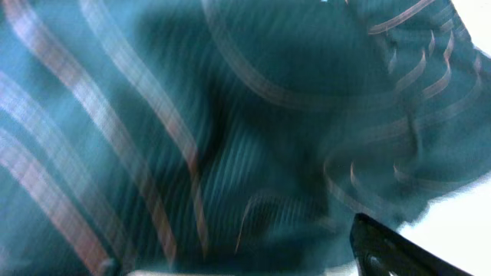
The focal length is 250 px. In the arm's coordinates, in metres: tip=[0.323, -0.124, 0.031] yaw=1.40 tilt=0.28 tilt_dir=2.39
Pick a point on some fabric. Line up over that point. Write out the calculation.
Fabric: pixel (219, 123)
Where the gripper would land: (238, 206)
Error right in the image ≈ -0.008 m
Error up in the image ≈ 0.037 m
Image right, in the arm's axes = (cos(yaw), sin(yaw)) = (cos(1.40), sin(1.40)) = (0.170, 0.985)
Image up, in the arm's axes = (-sin(yaw), cos(yaw)) = (-0.985, 0.170)
Move = error right × image right + error up × image up = -0.008 × (0.170, 0.985) + 0.037 × (-0.985, 0.170) = (-0.038, -0.002) m
New position = tip + move = (0.323, -0.124) + (-0.038, -0.002) = (0.285, -0.126) m
Distance to move = √((-0.038)² + (-0.002)²) = 0.038 m
Lined up to begin with (within 0.02 m)? 0.038 ≥ 0.02, so no
